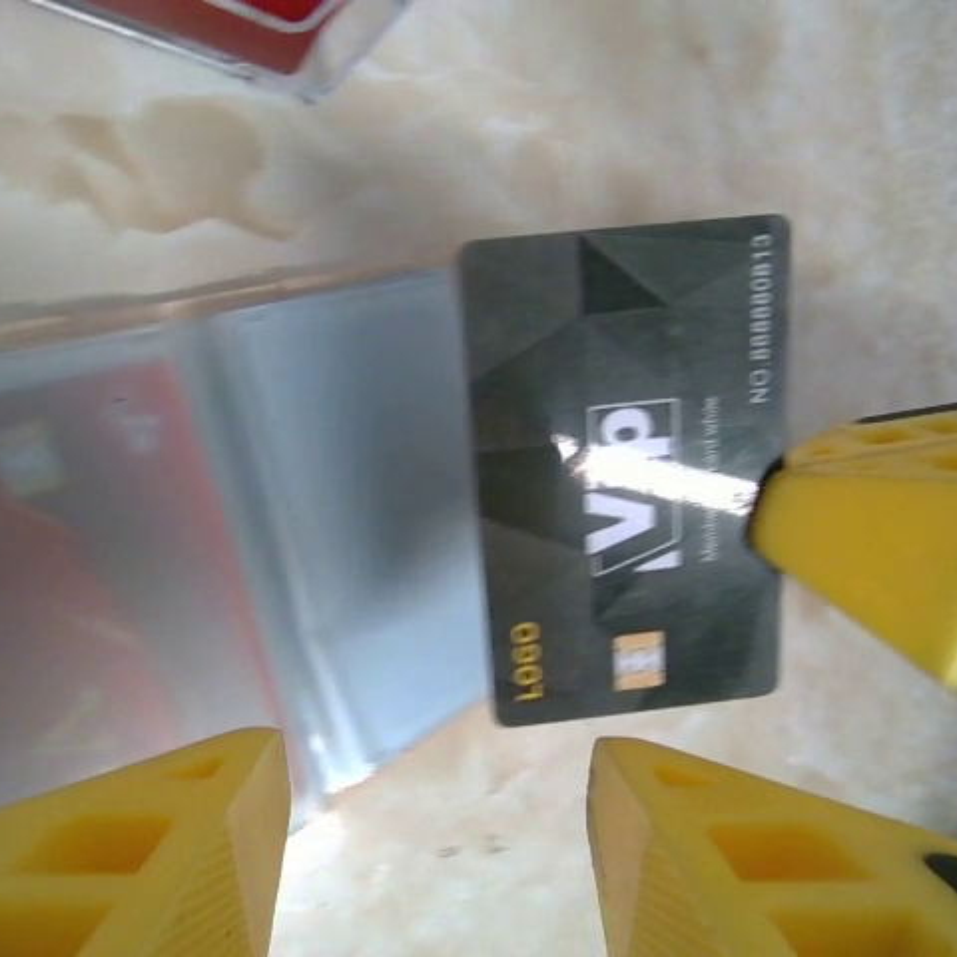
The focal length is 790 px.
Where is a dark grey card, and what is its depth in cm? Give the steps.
Position in the image: (627, 347)
Edge pixels: (622, 229), (659, 706)
Size in the image = sqrt((659 - 622)^2 + (706 - 229)^2) = 478 px
Physical size ≈ 8.4 cm
Distance from the camera = focal length * physical size / size in the image = 790 * 8.4 / 478 = 13.9 cm
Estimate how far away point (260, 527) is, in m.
0.145
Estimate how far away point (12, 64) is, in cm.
13.0
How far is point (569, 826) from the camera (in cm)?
20.9
